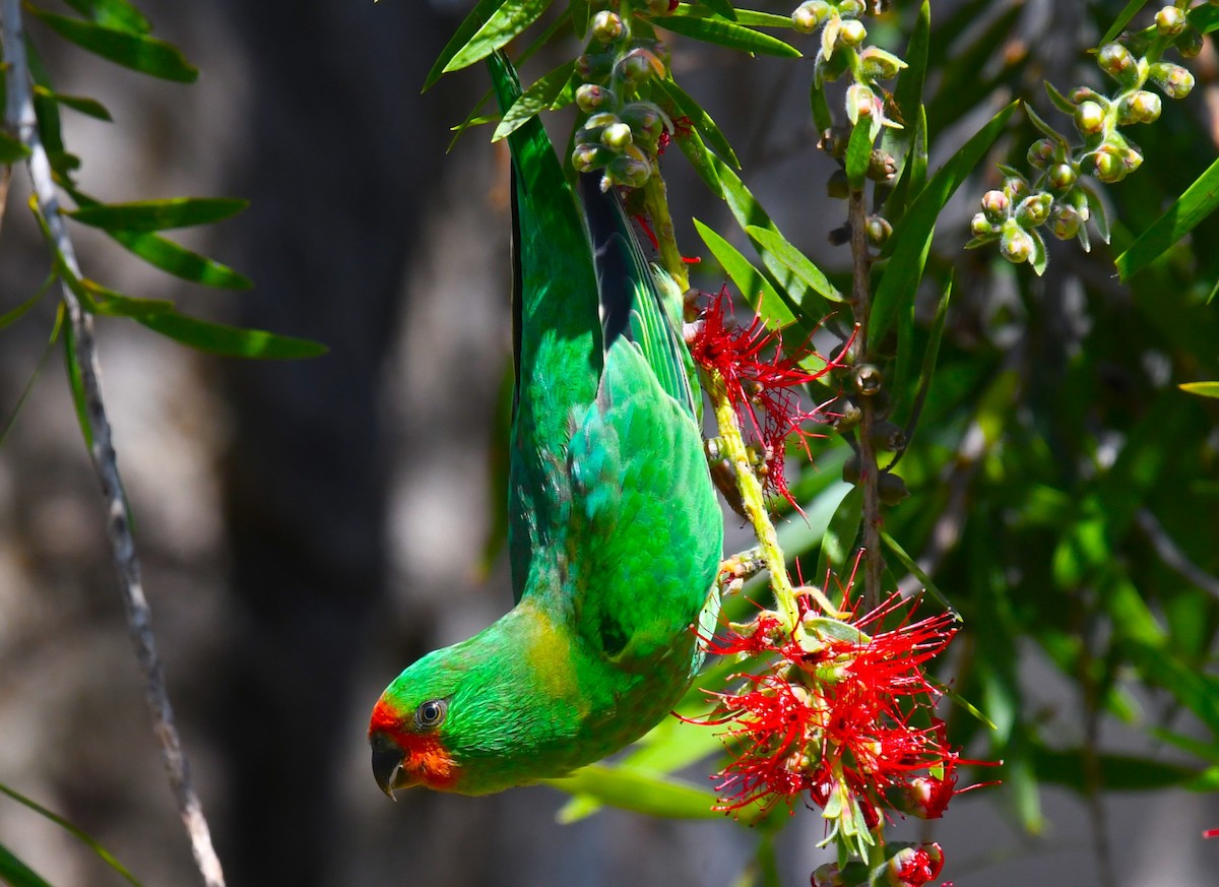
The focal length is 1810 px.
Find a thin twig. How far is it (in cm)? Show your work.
Position in the image: (865, 402)
Edge pixels: (861, 124), (873, 604)
Apparent size = √((873 - 861)² + (604 - 124)²) = 480 px
Physical size ≈ 8.0 cm
Depth = focal length × physical size / apparent size = 1810 × 8.0 / 480 = 30.2 cm
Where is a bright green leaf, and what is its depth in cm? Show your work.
Position in the image: (157, 212)
Edge pixels: (67, 214), (248, 205)
Apparent size = √((248 - 67)² + (214 - 205)²) = 181 px
Physical size ≈ 3.5 cm
Depth = focal length × physical size / apparent size = 1810 × 3.5 / 181 = 35.0 cm
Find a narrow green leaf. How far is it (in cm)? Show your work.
Position in the image: (922, 225)
Edge pixels: (870, 334), (1013, 103)
Apparent size = √((1013 - 870)² + (334 - 103)²) = 272 px
Physical size ≈ 4.5 cm
Depth = focal length × physical size / apparent size = 1810 × 4.5 / 272 = 29.9 cm
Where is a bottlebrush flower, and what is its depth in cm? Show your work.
Position in the image: (837, 717)
Edge pixels: (706, 644), (974, 762)
Apparent size = √((974 - 706)² + (762 - 644)²) = 293 px
Physical size ≈ 4.9 cm
Depth = focal length × physical size / apparent size = 1810 × 4.9 / 293 = 30.3 cm
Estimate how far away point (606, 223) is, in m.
0.395
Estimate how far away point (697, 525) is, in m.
0.402
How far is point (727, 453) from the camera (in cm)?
31.8
